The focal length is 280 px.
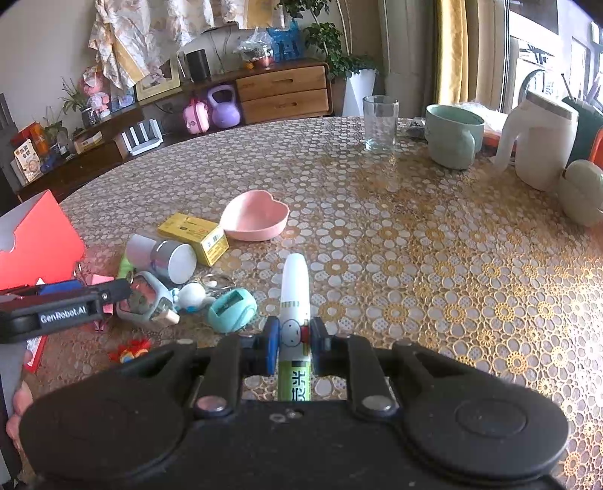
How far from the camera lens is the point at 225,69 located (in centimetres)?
152.9

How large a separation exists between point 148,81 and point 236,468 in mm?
2088

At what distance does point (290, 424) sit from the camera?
5.1 cm

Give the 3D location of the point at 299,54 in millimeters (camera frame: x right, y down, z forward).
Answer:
(22, -1316, 1484)

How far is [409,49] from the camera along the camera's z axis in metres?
1.176

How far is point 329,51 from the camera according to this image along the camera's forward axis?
1359mm

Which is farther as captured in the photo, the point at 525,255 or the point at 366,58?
the point at 366,58

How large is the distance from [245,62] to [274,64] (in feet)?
0.595

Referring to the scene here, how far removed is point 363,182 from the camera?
0.334 meters

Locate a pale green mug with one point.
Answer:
(452, 137)

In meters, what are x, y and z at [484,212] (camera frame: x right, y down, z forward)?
(0.217, -0.051, 0.269)

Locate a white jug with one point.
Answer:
(539,145)

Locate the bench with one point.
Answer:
(414, 245)

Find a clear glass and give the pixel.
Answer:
[380, 123]

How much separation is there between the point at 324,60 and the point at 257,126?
4.150 ft

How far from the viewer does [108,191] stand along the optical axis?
1.480 feet

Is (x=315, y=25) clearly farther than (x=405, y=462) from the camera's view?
Yes

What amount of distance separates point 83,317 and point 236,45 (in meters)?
1.918

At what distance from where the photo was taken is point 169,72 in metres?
1.417

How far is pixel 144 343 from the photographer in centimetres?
19.7

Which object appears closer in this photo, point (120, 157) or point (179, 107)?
point (120, 157)
